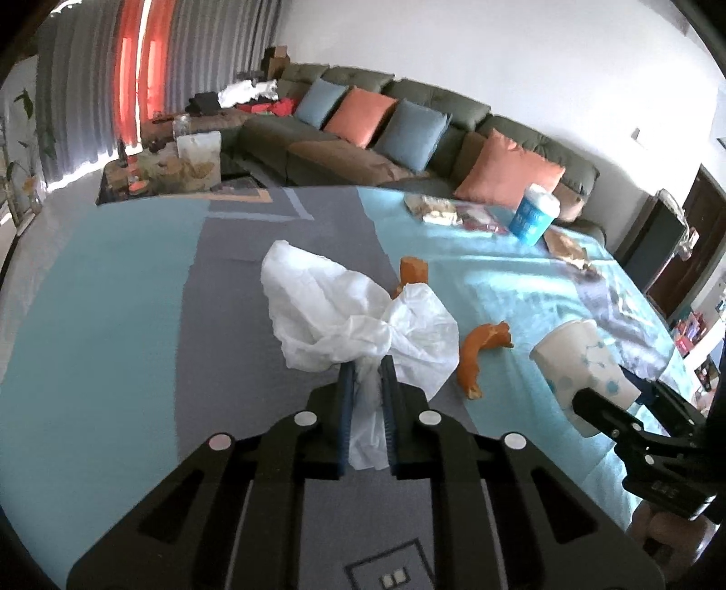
**Question:** Ranking the point at (x=226, y=376) and the point at (x=423, y=128) by distance from the camera, which comes out farther? Reply in plain English.
**Answer:** Farther: the point at (x=423, y=128)

**Question:** Determine whether the point at (x=426, y=523) or the point at (x=127, y=318) is closer to the camera. Reply in plain English.
**Answer:** It looks like the point at (x=426, y=523) is nearer.

**Question:** Straight-line distance, the point at (x=426, y=523) to the point at (x=127, y=318)? Reply in plain English.
**Answer:** approx 223 millimeters

